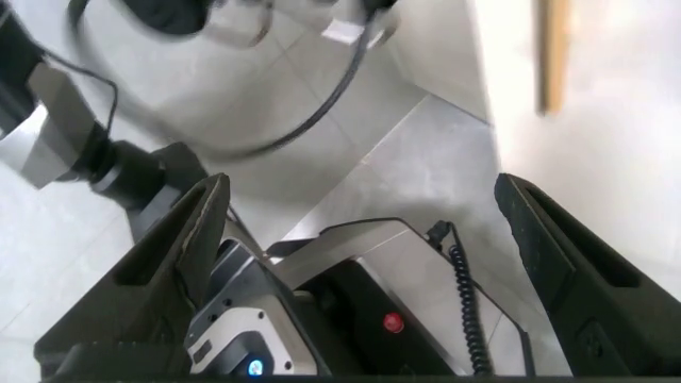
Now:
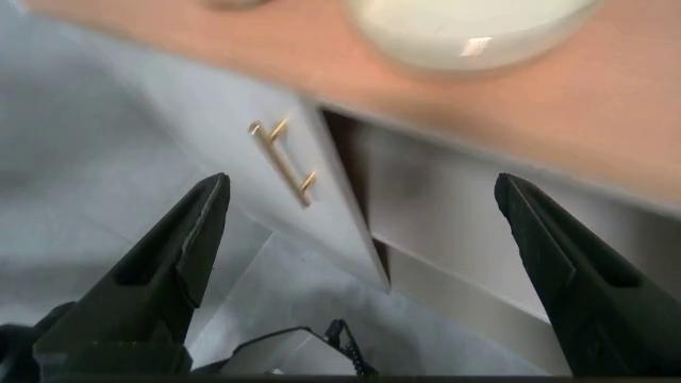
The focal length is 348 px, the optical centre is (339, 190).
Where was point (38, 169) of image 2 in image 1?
out of view
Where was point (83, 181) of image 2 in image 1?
out of view
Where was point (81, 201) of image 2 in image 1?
out of view
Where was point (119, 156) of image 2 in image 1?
out of view
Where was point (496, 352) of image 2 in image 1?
out of view
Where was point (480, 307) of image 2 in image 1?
out of view
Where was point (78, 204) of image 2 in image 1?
out of view
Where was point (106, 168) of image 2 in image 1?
out of view
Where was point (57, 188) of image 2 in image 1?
out of view
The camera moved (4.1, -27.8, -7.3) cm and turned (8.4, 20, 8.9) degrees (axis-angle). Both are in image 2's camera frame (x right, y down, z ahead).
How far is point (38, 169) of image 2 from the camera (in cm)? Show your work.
In image 1: out of view, so can't triangulate
Depth ≈ 53.1 cm
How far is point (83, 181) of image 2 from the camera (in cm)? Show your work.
In image 1: out of view, so can't triangulate
Depth ≈ 58.5 cm
